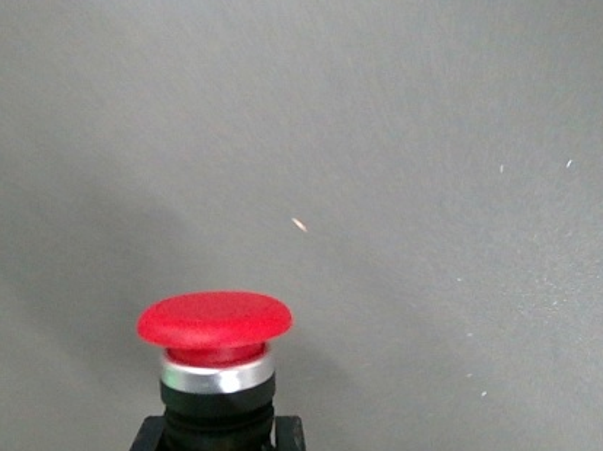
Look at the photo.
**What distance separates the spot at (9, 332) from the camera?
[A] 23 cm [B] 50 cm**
[A]

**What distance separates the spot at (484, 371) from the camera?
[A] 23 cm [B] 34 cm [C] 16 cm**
[A]

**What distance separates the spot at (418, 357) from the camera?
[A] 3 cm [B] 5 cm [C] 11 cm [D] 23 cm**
[D]

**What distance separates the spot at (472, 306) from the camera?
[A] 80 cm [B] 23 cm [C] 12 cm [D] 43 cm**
[B]

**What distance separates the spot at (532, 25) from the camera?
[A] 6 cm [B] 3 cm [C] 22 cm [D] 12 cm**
[C]

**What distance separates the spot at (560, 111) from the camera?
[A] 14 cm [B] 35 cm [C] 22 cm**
[C]

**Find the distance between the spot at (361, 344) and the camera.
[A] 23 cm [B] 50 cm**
[A]

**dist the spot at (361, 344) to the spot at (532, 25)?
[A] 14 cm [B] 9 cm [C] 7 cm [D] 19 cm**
[A]

